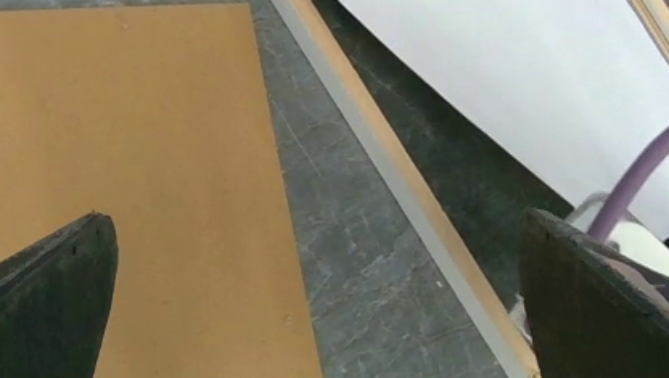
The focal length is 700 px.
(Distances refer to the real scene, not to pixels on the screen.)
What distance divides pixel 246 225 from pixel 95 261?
298 millimetres

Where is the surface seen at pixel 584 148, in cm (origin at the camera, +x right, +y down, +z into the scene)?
(20.2, -3.3, 56.4)

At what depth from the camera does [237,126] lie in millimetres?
439

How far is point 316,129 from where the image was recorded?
1.535 ft

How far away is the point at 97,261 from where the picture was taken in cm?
13.6

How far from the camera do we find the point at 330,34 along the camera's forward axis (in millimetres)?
465

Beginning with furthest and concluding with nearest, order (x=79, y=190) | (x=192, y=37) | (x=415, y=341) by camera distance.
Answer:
(x=415, y=341) → (x=192, y=37) → (x=79, y=190)

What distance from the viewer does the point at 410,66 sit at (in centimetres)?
50.4

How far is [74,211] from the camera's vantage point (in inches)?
15.43

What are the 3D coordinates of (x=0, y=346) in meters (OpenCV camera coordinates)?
(-0.046, 0.022, 0.096)

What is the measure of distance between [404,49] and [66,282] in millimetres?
416

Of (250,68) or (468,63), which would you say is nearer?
(250,68)

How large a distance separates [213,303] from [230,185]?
72 mm

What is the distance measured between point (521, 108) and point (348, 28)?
0.509 feet

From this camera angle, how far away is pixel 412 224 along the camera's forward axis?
0.48m

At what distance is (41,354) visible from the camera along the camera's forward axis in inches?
4.30

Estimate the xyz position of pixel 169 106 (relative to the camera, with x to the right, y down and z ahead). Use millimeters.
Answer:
(-101, -51, 423)

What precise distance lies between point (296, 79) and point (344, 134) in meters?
0.05

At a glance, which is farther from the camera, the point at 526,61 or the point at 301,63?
the point at 526,61

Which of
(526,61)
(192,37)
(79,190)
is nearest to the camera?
(79,190)

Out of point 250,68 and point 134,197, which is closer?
point 134,197

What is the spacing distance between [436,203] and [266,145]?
122 mm

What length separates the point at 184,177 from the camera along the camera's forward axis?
420mm
